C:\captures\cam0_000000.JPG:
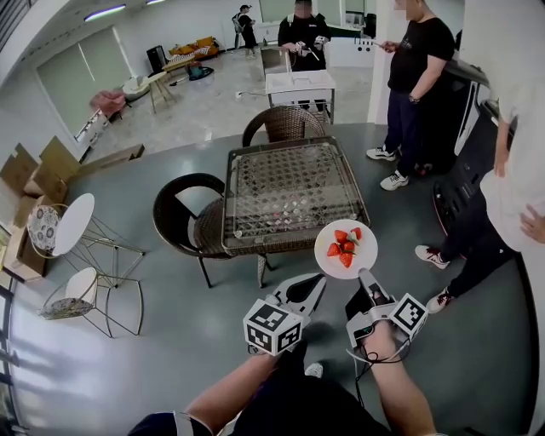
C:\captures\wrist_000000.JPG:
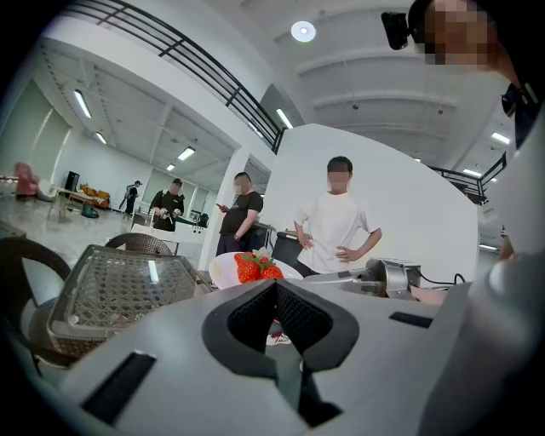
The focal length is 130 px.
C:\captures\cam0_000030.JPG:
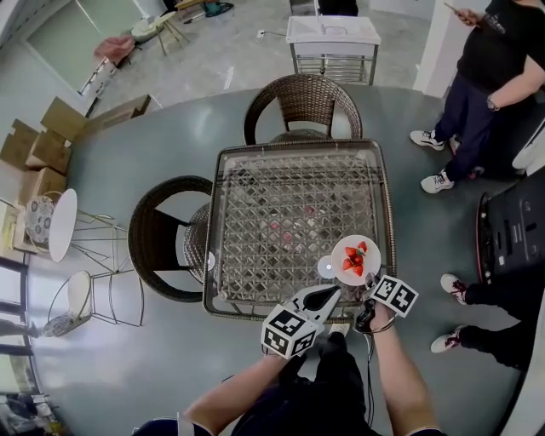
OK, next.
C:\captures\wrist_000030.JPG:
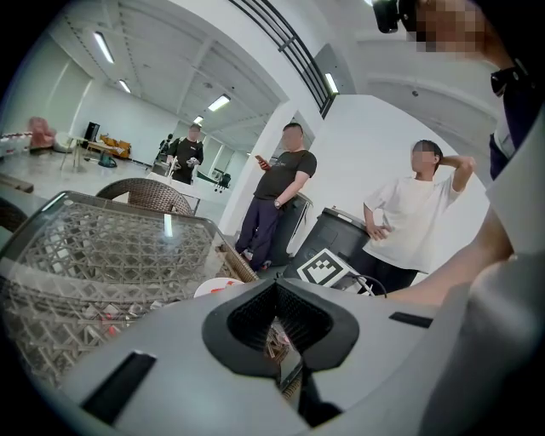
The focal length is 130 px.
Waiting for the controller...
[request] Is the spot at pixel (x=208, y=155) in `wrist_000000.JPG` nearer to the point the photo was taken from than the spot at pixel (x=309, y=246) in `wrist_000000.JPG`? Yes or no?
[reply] No
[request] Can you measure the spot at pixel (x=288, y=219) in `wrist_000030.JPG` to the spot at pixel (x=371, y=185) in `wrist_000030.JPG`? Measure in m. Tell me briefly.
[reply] approx 1.29 meters
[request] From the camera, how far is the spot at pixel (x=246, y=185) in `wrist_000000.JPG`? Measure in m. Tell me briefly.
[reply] 1.41 meters, roughly.
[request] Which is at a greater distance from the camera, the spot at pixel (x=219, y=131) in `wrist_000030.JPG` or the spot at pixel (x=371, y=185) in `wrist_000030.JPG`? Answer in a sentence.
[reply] The spot at pixel (x=219, y=131) in `wrist_000030.JPG` is more distant.
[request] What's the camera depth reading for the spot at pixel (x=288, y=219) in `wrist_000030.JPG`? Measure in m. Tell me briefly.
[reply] About 1.47 meters.
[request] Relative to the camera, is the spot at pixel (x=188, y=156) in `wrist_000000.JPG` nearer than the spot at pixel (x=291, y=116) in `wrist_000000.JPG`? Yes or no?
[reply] Yes
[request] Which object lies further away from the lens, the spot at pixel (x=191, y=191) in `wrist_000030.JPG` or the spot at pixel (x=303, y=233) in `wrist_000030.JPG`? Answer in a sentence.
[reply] The spot at pixel (x=303, y=233) in `wrist_000030.JPG` is further.
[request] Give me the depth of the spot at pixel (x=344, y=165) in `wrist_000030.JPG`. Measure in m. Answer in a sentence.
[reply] The depth is 1.78 meters.
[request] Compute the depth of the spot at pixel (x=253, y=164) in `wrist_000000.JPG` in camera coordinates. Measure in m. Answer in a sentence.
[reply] The camera is 2.75 meters from the spot at pixel (x=253, y=164) in `wrist_000000.JPG`.
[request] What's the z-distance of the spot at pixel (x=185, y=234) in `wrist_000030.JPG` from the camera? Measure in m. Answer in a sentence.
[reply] The spot at pixel (x=185, y=234) in `wrist_000030.JPG` sits about 0.39 meters away.
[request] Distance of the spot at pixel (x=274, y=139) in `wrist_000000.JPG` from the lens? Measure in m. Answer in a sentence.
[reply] I'd say 2.96 meters.
